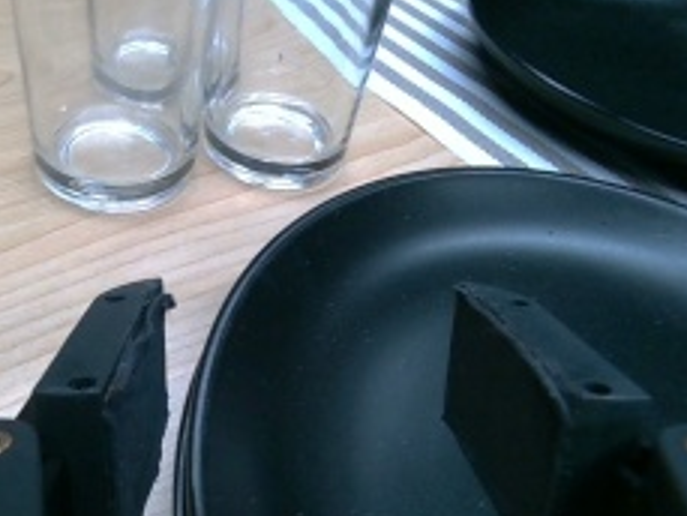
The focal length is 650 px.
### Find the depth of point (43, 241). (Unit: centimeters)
20.0

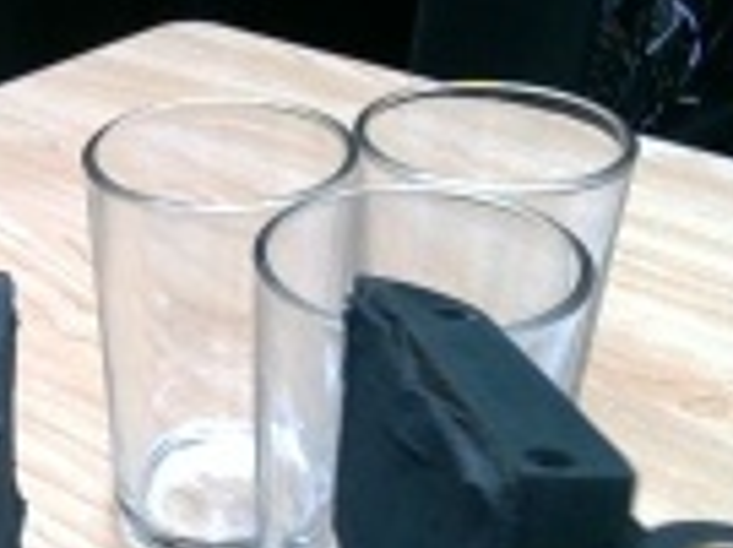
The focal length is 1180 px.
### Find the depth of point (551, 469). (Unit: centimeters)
7.8

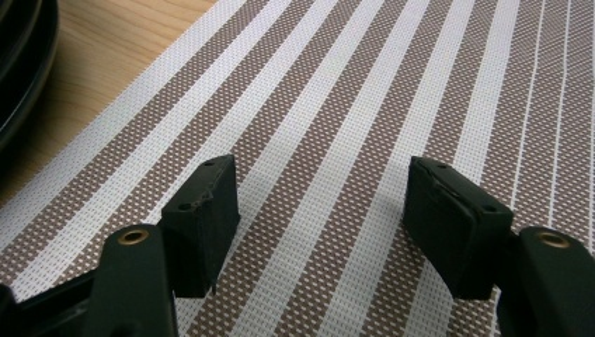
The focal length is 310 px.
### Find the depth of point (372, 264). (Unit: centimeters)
10.0

